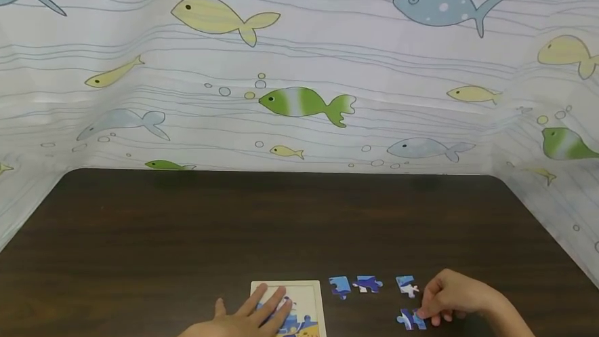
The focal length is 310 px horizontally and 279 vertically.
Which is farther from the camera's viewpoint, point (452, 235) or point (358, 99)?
point (452, 235)

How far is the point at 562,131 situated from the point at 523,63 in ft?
0.583

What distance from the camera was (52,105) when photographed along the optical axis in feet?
1.504

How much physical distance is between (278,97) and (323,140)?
0.427 ft

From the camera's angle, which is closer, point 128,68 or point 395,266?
point 128,68

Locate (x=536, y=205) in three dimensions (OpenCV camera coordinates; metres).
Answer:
(0.510, 0.087, 0.676)

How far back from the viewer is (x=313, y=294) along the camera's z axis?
0.503 m

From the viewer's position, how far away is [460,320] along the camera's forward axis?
1.551ft

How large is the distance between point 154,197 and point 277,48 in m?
0.404

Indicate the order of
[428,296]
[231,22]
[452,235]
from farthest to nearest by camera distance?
[452,235]
[428,296]
[231,22]

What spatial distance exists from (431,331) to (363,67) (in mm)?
458

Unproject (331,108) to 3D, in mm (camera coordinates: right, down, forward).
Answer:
(59, -122, 568)

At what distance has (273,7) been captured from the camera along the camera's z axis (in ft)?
1.391

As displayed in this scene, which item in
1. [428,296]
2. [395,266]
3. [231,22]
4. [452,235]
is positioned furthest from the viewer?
[452,235]

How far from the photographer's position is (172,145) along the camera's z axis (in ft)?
2.056

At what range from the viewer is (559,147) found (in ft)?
1.844

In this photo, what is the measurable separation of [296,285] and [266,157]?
0.282 metres

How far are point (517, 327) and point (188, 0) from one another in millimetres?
625

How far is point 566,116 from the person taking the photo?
22.42 inches

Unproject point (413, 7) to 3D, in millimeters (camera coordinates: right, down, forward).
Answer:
(166, -259, 442)

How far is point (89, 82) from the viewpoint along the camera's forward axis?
0.444 meters

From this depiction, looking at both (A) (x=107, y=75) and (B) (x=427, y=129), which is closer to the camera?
(A) (x=107, y=75)

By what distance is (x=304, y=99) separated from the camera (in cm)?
56.3
